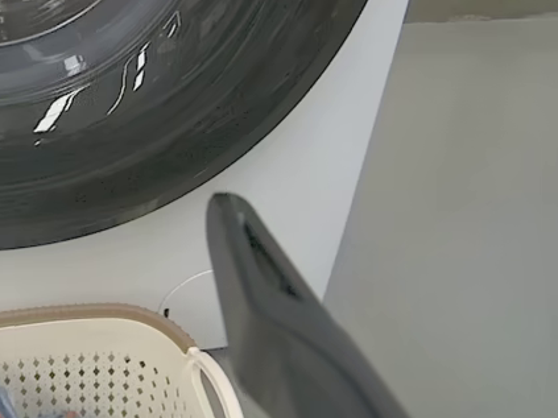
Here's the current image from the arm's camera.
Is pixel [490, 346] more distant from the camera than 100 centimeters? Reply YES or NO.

NO

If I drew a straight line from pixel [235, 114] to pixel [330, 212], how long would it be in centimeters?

Looks like 17.5 centimeters.

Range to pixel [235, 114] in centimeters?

It's about 41.9 centimeters away.

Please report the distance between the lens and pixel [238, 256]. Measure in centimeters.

It's 9.5 centimeters away.

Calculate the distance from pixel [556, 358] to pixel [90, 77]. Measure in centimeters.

Roughly 54.0 centimeters.

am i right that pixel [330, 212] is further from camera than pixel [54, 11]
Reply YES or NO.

YES

